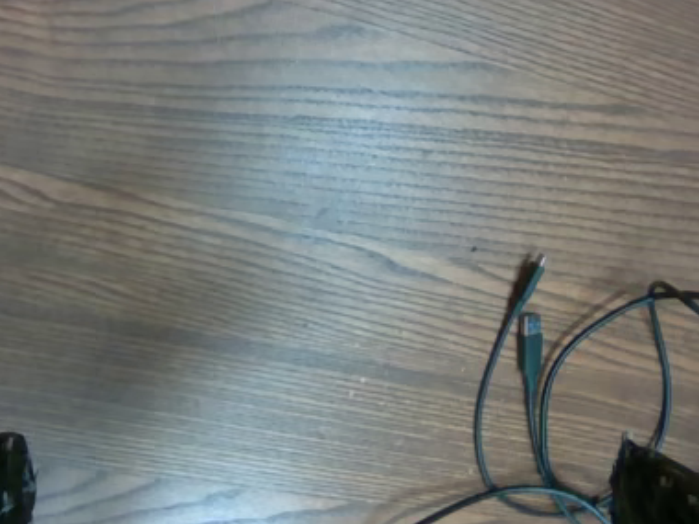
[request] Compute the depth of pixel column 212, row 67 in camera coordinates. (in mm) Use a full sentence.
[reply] Pixel column 212, row 67 lies at roughly 330 millimetres from the camera.
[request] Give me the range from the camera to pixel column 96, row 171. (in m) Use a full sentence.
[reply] In this image, the depth of pixel column 96, row 171 is roughly 0.323 metres.
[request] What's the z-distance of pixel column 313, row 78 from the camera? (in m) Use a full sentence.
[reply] In camera coordinates, pixel column 313, row 78 has a depth of 0.342 metres.
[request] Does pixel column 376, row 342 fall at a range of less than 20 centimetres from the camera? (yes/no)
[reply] No
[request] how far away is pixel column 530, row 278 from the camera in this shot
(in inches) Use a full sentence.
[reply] Relative to the camera, pixel column 530, row 278 sits at a depth of 15.1 inches.
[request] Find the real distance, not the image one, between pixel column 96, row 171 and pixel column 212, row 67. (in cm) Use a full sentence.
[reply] The real-world distance between pixel column 96, row 171 and pixel column 212, row 67 is approximately 8.6 centimetres.
